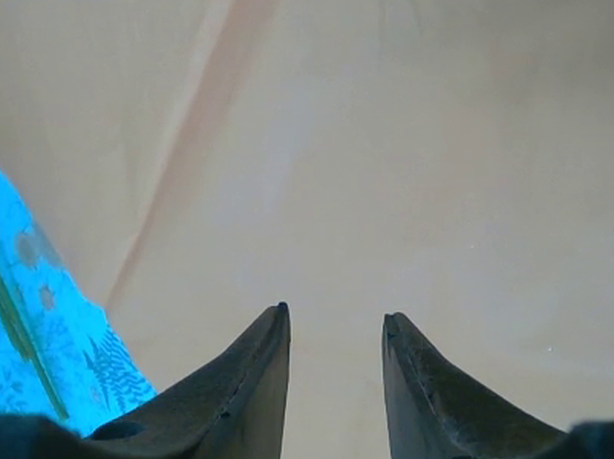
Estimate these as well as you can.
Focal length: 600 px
1. Operator question: is the paper at (507, 113) to the gripper's left in this view?
(A) No (B) Yes
(A)
2. What's the camera depth reading for the paper at (507, 113)?
(A) 102 millimeters (B) 423 millimeters (C) 208 millimeters
(C)
